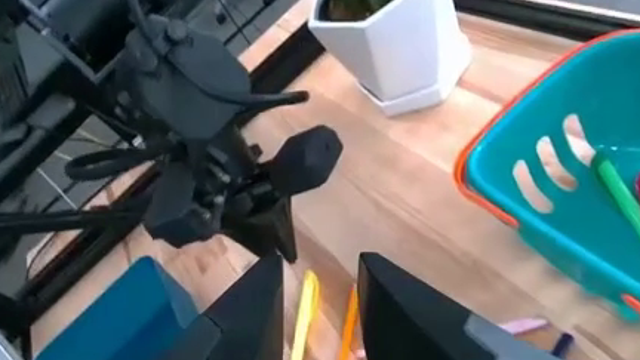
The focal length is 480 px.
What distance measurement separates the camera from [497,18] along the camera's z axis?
579mm

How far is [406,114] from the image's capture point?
21.96 inches

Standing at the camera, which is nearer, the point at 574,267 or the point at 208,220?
the point at 574,267

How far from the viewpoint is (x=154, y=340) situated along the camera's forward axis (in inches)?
21.03

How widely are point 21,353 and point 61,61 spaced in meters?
0.598

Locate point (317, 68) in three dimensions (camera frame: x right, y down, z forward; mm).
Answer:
(-5, -162, 711)

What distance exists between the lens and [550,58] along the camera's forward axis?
19.92 inches

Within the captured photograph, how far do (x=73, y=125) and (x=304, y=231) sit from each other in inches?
29.34

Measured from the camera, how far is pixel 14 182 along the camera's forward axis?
0.985 meters

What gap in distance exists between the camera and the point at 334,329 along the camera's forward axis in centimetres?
43.4

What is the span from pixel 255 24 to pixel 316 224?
2.845 meters

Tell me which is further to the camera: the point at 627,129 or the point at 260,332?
the point at 627,129

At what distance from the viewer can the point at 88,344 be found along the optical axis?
0.531m

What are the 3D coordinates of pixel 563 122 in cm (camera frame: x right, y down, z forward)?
(19.2, -4.6, 39.8)

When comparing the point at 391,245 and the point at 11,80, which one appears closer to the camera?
the point at 391,245

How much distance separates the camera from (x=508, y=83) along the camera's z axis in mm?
514

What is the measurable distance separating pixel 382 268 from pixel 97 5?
1.034 ft
